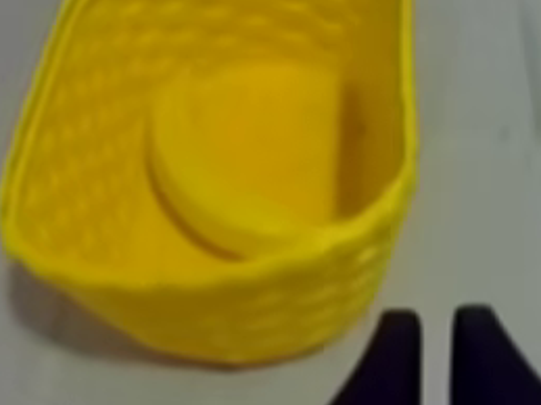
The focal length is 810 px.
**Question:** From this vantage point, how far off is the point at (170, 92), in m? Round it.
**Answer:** 0.51

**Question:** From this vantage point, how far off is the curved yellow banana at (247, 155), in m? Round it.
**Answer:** 0.49

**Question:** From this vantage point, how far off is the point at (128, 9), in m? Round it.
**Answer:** 0.47

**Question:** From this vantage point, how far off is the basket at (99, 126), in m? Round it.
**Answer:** 0.46

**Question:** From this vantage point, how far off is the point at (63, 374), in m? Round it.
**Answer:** 0.43

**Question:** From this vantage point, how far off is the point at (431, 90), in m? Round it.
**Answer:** 0.50

